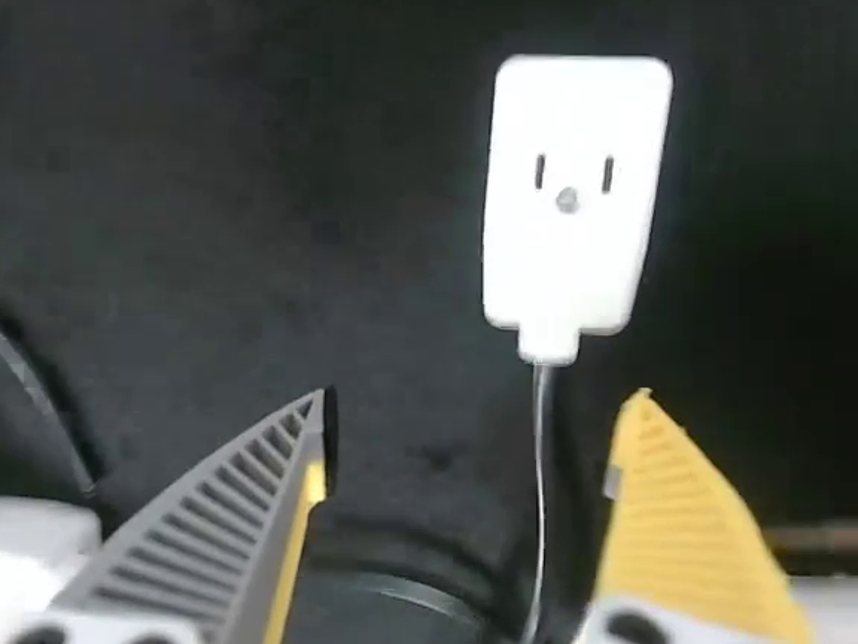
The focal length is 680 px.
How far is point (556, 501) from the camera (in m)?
0.160
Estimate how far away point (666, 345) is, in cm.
14.7
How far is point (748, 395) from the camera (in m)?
0.146
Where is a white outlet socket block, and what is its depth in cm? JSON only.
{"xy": [578, 128], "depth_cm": 11.8}
